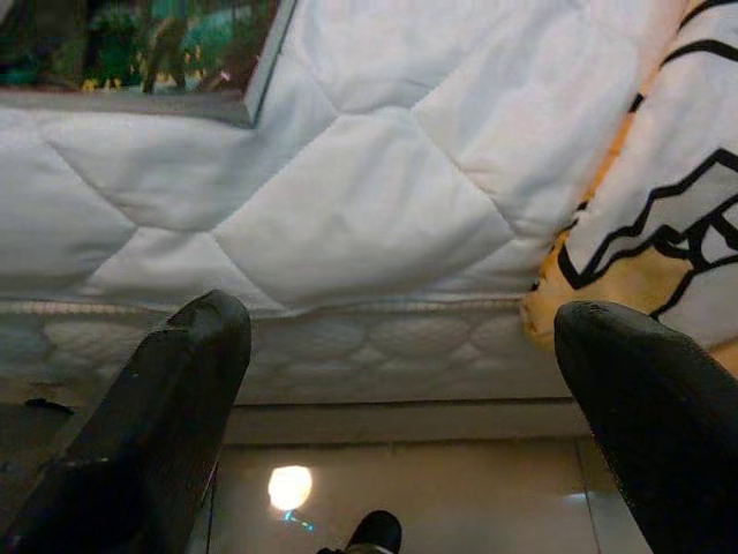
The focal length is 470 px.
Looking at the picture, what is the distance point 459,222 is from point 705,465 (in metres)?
0.185

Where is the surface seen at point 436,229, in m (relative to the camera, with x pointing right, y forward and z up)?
(0.034, 0.238, 0.024)

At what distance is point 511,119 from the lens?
234 mm

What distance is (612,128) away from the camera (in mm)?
232

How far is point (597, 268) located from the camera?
0.240m

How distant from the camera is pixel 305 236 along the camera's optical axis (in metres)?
0.235

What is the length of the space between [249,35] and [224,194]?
0.264 ft

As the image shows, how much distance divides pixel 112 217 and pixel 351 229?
119mm

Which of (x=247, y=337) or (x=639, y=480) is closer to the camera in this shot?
(x=639, y=480)

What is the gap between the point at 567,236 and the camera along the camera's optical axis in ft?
0.790

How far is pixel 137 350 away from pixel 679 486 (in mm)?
82

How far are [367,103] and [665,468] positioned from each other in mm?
207

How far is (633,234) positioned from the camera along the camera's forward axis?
0.235 meters

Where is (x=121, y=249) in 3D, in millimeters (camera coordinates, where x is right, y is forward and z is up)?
(-127, 236, 14)

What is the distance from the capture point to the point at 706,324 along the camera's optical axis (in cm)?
26.6

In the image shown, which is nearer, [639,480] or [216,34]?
[639,480]

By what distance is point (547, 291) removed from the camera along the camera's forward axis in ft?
0.820

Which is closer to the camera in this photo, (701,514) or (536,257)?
(701,514)

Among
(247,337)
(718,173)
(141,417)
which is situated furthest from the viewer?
(718,173)

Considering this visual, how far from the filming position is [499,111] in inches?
9.23

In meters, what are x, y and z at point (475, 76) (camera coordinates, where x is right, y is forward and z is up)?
(0.054, 0.237, 0.103)

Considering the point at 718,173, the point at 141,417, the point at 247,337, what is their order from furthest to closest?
1. the point at 718,173
2. the point at 247,337
3. the point at 141,417

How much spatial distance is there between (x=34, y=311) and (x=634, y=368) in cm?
31.0
